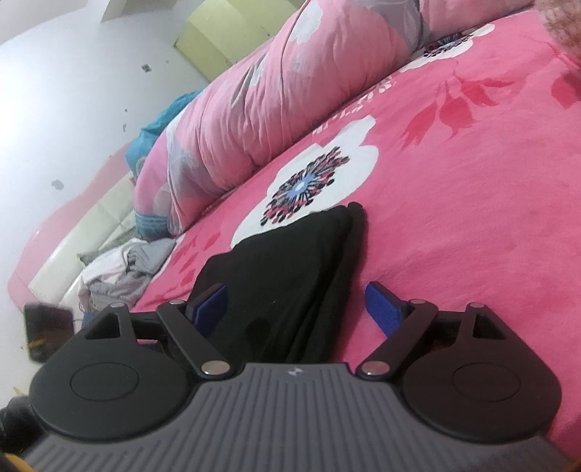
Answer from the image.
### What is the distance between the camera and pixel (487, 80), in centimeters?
20.3 centimeters

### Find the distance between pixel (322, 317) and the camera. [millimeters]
137 millimeters

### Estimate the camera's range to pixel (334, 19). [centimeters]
38.3 centimeters

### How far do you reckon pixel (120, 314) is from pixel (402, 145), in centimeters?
25.7 centimeters

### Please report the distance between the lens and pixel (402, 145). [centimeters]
24.3 centimeters

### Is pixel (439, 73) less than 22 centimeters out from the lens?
no

